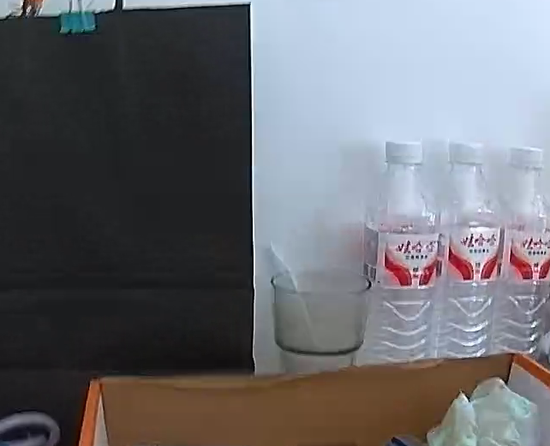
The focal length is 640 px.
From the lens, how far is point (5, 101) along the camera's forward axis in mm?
410

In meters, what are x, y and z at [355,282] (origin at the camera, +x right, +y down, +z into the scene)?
(0.070, 0.051, 0.548)

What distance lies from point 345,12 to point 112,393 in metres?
0.369

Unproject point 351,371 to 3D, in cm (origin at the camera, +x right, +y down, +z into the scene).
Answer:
(5.6, 10.4, 44.5)

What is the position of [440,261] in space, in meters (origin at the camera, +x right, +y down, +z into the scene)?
(0.145, 0.032, 0.547)

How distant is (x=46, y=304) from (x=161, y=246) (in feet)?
0.306

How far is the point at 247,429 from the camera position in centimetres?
43.5

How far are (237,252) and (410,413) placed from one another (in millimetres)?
177

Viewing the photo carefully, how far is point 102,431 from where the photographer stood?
38.0 centimetres

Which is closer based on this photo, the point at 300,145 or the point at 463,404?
the point at 463,404

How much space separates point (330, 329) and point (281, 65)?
0.225 meters

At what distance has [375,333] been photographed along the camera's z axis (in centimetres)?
54.7

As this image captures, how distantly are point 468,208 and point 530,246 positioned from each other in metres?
0.071

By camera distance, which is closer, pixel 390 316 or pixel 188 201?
pixel 188 201

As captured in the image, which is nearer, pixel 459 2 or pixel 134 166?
pixel 134 166

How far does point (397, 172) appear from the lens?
0.540 m

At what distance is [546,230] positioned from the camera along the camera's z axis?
0.554 m

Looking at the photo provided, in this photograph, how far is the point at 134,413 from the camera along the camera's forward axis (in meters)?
0.417

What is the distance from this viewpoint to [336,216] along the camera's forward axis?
1.870 ft

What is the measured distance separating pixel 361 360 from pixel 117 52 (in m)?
0.328

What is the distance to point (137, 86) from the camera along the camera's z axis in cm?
42.1
